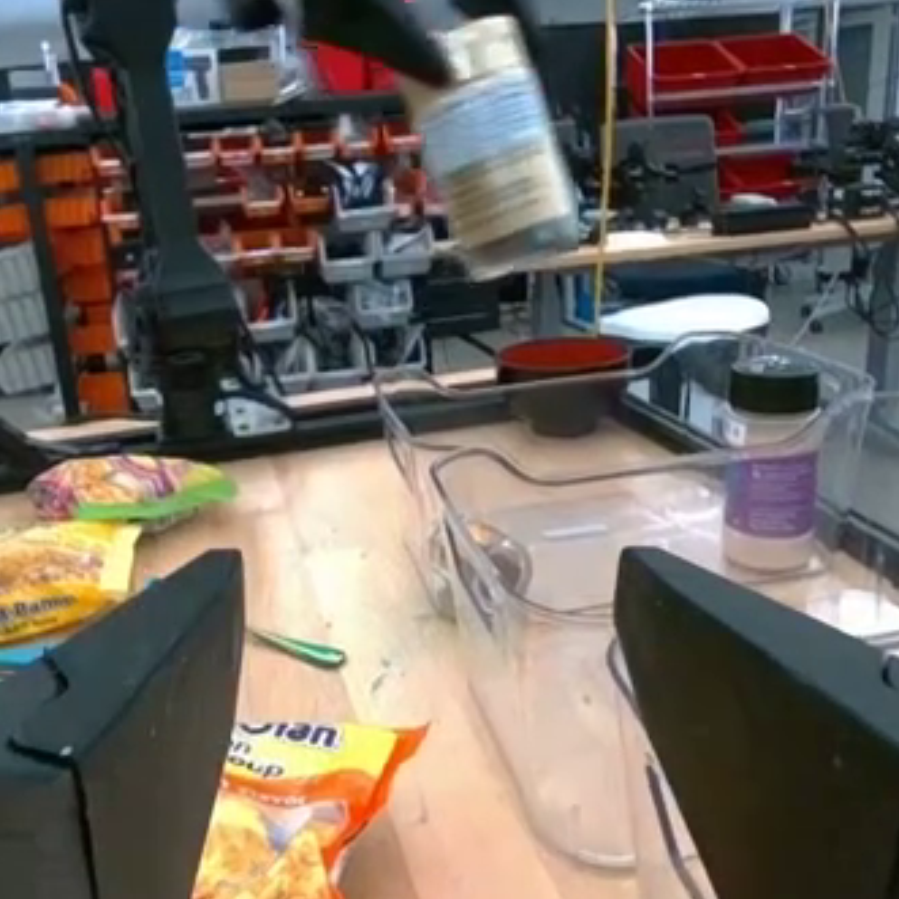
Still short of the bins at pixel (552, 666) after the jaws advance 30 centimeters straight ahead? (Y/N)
N

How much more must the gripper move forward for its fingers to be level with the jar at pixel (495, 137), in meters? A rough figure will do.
approximately 0.25 meters

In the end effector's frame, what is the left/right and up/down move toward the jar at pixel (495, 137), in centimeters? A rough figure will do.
right by 4 centimeters / up by 4 centimeters

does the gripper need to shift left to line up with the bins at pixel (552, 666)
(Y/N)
N

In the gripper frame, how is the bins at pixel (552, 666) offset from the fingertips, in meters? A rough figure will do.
right by 0.06 meters / down by 0.12 meters / forward by 0.14 meters

